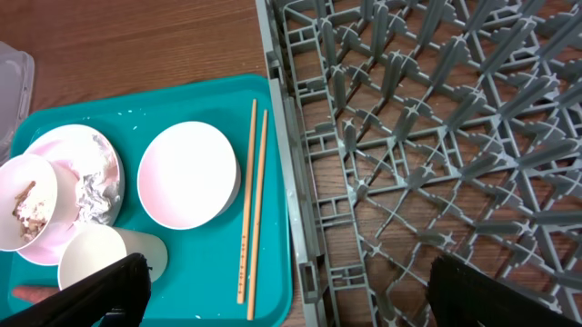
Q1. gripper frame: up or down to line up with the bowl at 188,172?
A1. Down.

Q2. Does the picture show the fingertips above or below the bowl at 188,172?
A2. Below.

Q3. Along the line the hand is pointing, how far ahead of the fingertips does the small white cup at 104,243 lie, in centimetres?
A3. About 16 centimetres.

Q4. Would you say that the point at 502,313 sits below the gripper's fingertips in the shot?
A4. Yes.

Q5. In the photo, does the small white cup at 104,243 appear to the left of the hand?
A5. Yes.

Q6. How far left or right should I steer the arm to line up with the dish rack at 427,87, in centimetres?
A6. Right 16 centimetres.

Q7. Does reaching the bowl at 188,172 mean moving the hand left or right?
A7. Left.

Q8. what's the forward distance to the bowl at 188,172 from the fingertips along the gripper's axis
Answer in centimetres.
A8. About 25 centimetres.

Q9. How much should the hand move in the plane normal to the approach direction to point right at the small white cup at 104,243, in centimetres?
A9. Left 18 centimetres / down 12 centimetres.

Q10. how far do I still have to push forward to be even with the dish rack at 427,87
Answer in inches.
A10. About 10 inches.

